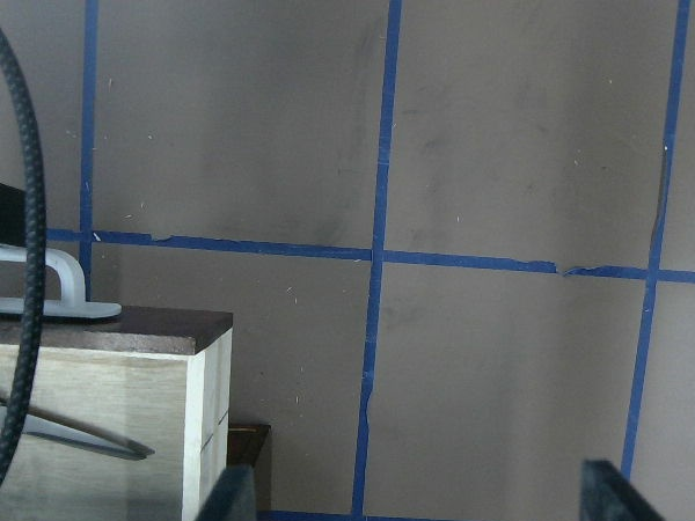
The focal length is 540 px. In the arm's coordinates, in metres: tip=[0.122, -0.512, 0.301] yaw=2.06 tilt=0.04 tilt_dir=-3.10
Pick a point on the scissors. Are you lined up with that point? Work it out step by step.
Scissors: at (39, 427)
Going straight down, the gripper lands at: (382, 325)
Offset right in the image ≈ -0.213 m
Offset up in the image ≈ -0.037 m
Image right, in the arm's axes = (cos(yaw), sin(yaw)) = (cos(2.06), sin(2.06)) = (-0.470, 0.883)
Image up, in the arm's axes = (-sin(yaw), cos(yaw)) = (-0.883, -0.470)
Move = offset right × image right + offset up × image up = -0.213 × (-0.470, 0.883) + (-0.037) × (-0.883, -0.470) = (0.133, -0.171) m
Target = tip + move = (0.122, -0.512) + (0.133, -0.171) = (0.255, -0.683) m
Distance to move = √(0.133² + (-0.171)²) = 0.217 m
Lined up (within 0.02 m)? 0.217 ≥ 0.02, so no
